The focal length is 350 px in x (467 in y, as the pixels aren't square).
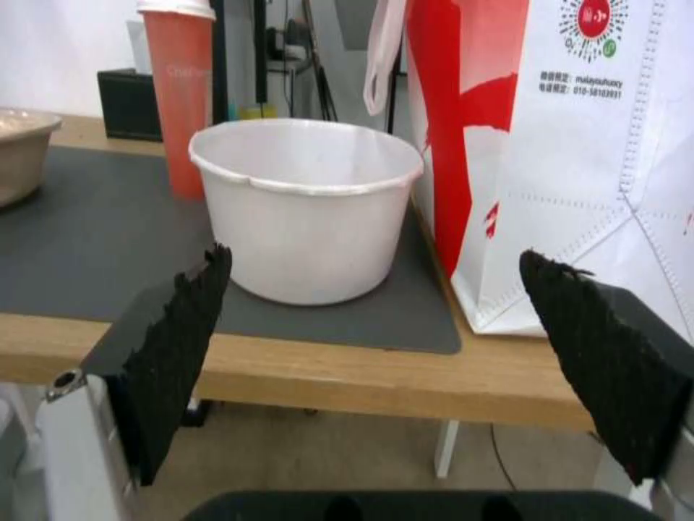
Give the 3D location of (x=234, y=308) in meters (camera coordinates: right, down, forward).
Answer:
(-0.103, 0.033, 0.318)

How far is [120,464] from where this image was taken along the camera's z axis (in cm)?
6.7

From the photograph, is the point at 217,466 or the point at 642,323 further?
the point at 217,466

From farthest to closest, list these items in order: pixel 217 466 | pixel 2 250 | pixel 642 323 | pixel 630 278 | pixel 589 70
pixel 217 466, pixel 2 250, pixel 630 278, pixel 589 70, pixel 642 323

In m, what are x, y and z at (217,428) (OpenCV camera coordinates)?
(-0.453, 0.442, 1.215)

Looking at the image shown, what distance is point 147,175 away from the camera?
0.560 metres

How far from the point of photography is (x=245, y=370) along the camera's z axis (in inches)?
10.42

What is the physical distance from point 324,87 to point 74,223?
2.578m

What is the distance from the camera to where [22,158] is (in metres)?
0.409

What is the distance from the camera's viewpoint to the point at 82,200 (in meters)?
0.470

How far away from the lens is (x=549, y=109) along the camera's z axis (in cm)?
25.5

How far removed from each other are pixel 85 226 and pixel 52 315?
15.7 cm

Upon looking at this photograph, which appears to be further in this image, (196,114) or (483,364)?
(196,114)

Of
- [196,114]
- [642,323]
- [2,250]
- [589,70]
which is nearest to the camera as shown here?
[642,323]

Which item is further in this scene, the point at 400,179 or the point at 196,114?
the point at 196,114

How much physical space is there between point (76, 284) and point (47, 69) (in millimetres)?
770

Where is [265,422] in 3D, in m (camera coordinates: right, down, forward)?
(-0.293, 0.436, 1.246)

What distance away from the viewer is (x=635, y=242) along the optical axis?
277mm

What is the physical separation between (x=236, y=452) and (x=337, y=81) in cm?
249.4

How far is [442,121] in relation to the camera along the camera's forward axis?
1.034 feet

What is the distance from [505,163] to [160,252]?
35.1 centimetres

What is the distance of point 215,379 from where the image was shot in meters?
0.264

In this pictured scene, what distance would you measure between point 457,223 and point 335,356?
140mm
